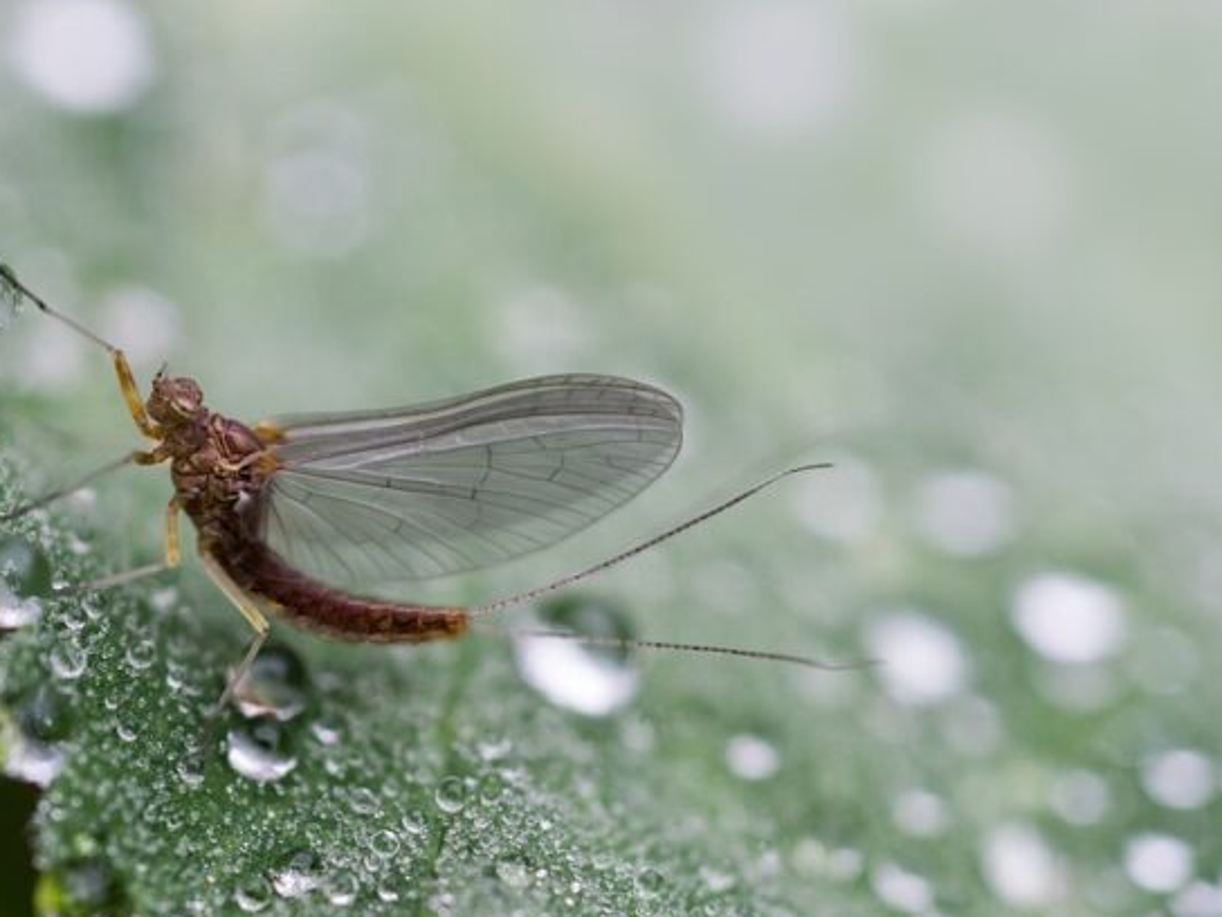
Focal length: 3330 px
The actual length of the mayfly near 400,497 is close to 15 mm.
